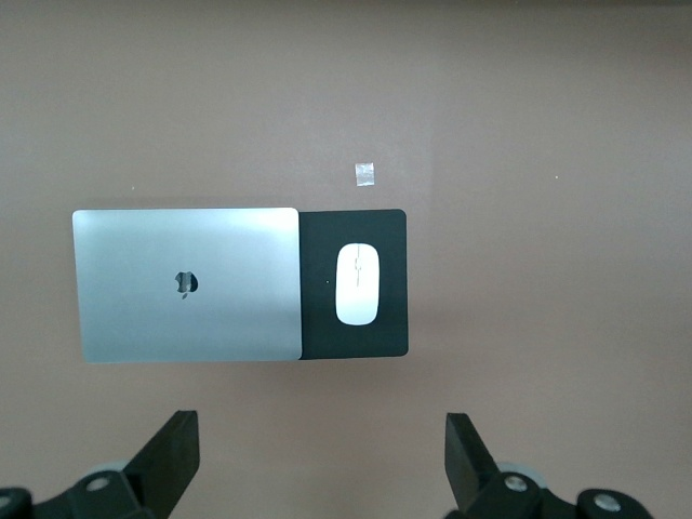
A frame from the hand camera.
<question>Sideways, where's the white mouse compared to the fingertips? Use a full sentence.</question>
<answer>Laterally, the white mouse lies away from the gripper tips by 2.3 cm right.</answer>
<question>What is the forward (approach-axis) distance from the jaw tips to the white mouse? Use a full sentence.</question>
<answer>Measured along the approach axis, the fingertips are short of the white mouse by 41.9 cm.</answer>
